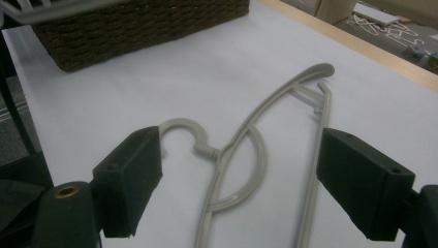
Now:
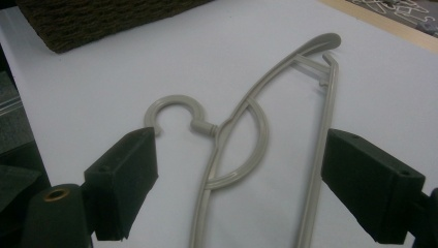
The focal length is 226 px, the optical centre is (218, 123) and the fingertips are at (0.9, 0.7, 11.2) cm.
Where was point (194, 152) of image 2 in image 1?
[197, 175]
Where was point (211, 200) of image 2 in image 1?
[212, 223]
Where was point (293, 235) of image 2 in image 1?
out of view
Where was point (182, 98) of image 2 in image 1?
[186, 121]
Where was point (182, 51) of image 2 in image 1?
[186, 74]
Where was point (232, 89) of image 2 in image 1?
[233, 114]
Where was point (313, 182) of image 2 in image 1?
[309, 198]
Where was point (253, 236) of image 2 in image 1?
out of view
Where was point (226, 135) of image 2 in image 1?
[227, 159]
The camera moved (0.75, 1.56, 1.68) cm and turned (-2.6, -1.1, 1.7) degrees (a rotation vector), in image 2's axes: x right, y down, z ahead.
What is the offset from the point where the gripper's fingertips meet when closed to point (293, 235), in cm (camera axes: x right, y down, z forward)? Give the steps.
Same point in image 1: out of view, so can't triangulate
Estimated depth ≈ 18.3 cm
Right of the camera = (x - centre x) × depth / focal length = (293 - 218) × 18.3 / 226 = 6.1 cm
Down from the camera = (y - centre y) × depth / focal length = (235 - 123) × 18.3 / 226 = 9.1 cm
From the fingertips = (right, down, depth) - fingertips = (6.1, 9.1, 18.3) - (0.9, 0.7, 11.2) = (5.2, 8.4, 7.1) cm
Between the fingers? no
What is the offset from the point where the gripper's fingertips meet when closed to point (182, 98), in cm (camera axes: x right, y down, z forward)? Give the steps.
Same point in image 1: (186, 121)
Lens distortion: small
Without the rotation = (186, 121) rotated by (2.6, 1.1, -1.7) degrees = (190, 112)
Parallax in y = 112 - 98 = 14 px
Pixels from centre = 112 - 123 = -11 px
Depth = (focal length × move down - pixels from centre × move ahead) / parallax = (226 × 1.56 - (-11) × 1.68) / 14 = (352.56 - (-18.48)) / 14 = 371.04 / 14 = 26.5 cm
Right of the camera = (x - centre x) × depth / focal length = (182 - 218) × 26.5 / 226 = -4.2 cm
Down from the camera = (y - centre y) × depth / focal length = (98 - 123) × 26.5 / 226 = -2.9 cm
From the fingertips = (right, down, depth) - fingertips = (-4.2, -2.9, 26.5) - (0.9, 0.7, 11.2) = (-5.1, -3.6, 15.3) cm
Between the fingers? no
